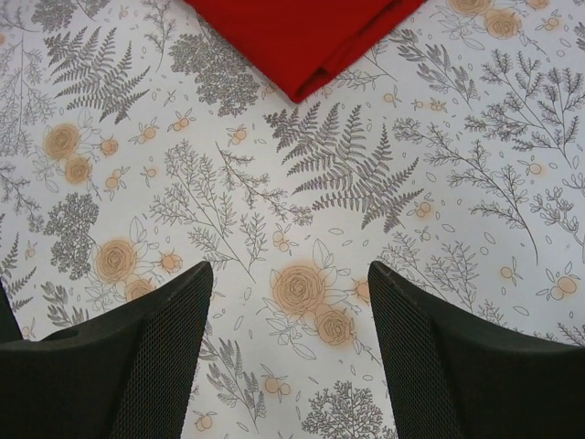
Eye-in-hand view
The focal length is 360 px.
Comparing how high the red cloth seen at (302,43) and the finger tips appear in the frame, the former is higher.
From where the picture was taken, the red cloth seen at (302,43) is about 13.2 inches away.
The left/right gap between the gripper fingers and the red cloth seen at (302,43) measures 0.3 inches right.
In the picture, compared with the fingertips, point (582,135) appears higher.
